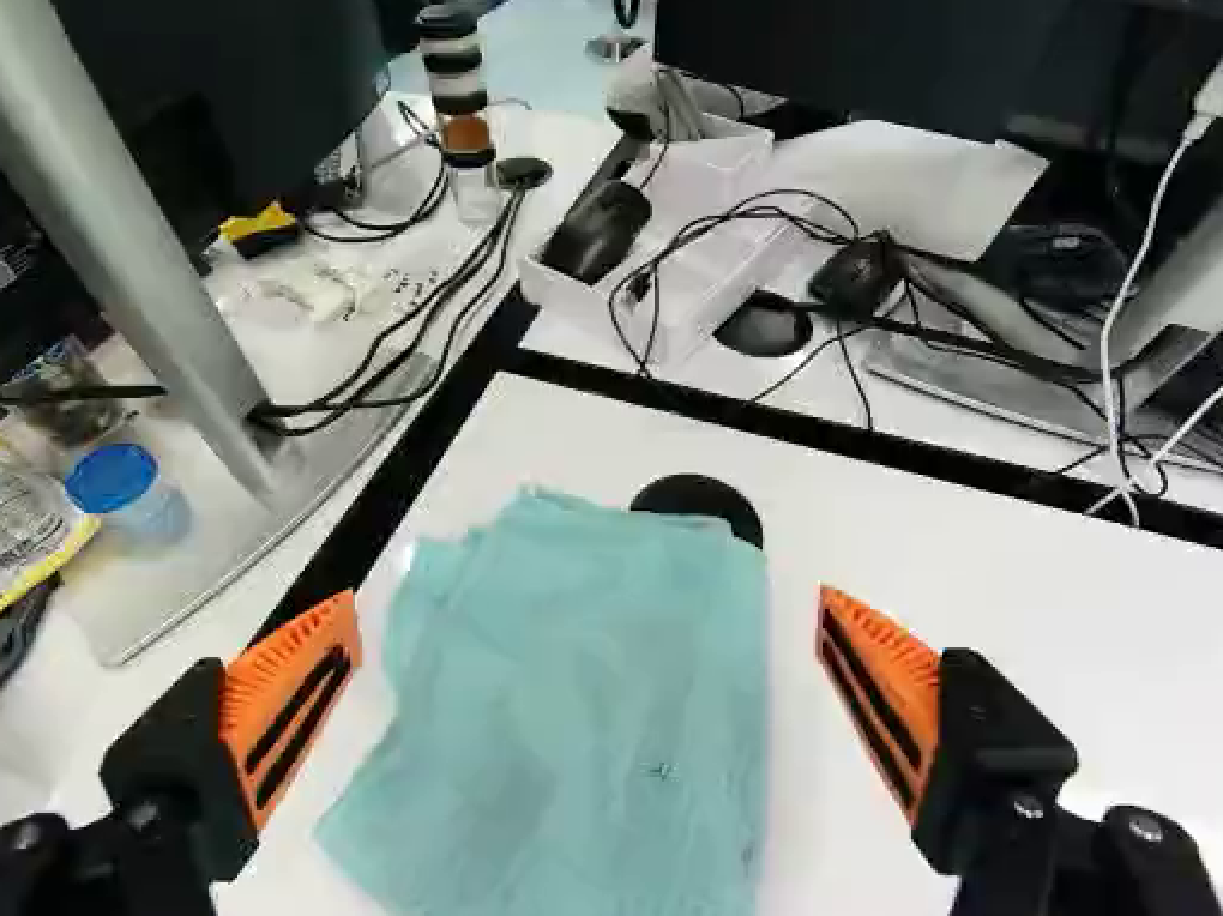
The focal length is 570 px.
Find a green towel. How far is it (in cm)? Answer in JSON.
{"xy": [555, 814], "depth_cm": 25.8}
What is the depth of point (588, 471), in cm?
38.7
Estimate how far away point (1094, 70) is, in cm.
34.3
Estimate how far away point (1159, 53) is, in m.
0.326
